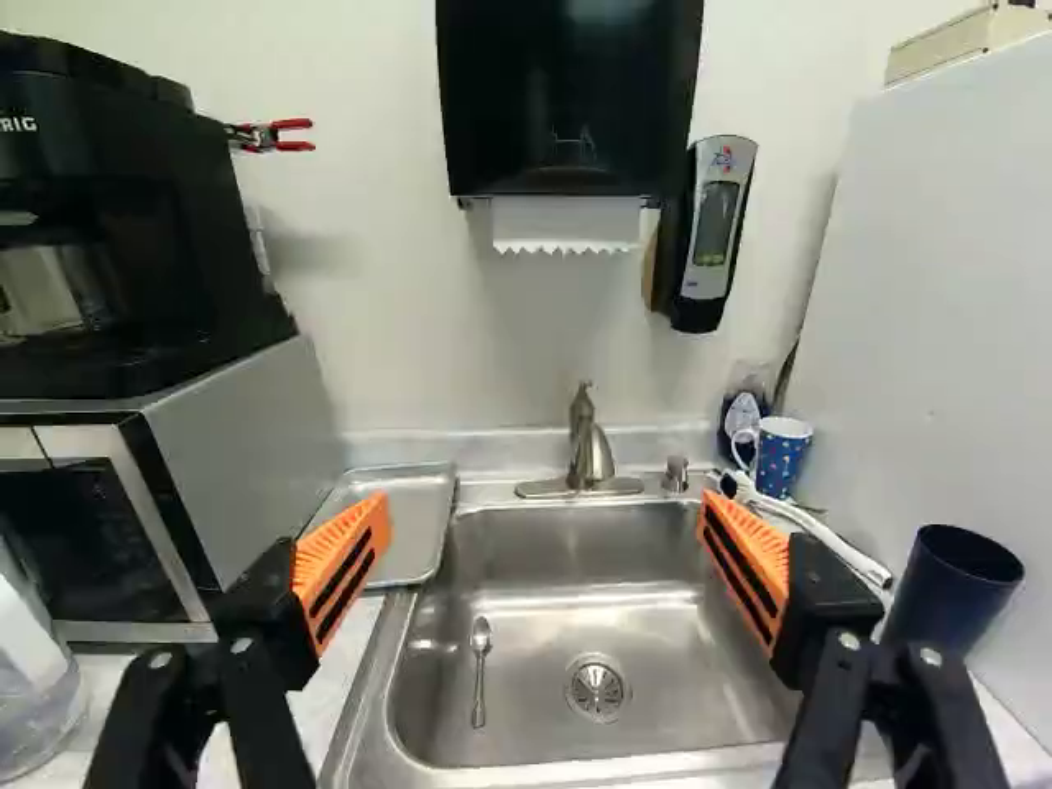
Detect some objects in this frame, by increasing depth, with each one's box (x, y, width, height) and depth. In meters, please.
dark blue cup: [881, 524, 143, 132], 0.375 m
silver microwave: [0, 337, 344, 306], 0.385 m
black paper towel dispenser: [436, 0, 268, 199], 0.441 m
red clamp: [225, 118, 91, 35], 0.537 m
soap dispenser: [648, 135, 110, 199], 0.624 m
blue patterned mug: [731, 416, 83, 82], 0.696 m
metal spoon: [470, 616, 21, 112], 0.708 m
stainless steel sink: [322, 487, 475, 300], 0.719 m
metal tray: [306, 464, 151, 126], 0.758 m

